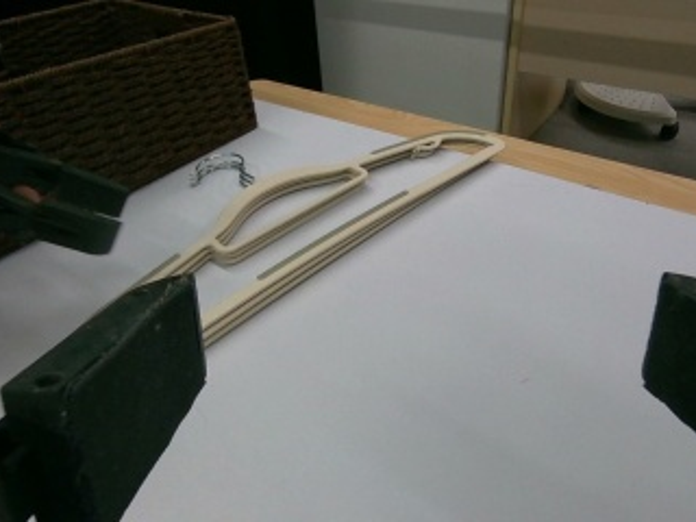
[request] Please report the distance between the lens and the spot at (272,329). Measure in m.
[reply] approx. 0.317 m
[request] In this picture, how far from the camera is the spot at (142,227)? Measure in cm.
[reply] approx. 42.9 cm
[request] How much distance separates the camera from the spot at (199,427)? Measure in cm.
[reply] approx. 26.7 cm
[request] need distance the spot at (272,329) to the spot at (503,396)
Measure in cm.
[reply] approx. 15.1 cm
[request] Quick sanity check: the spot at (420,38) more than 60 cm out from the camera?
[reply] yes
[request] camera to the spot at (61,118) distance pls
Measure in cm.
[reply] approx. 40.7 cm
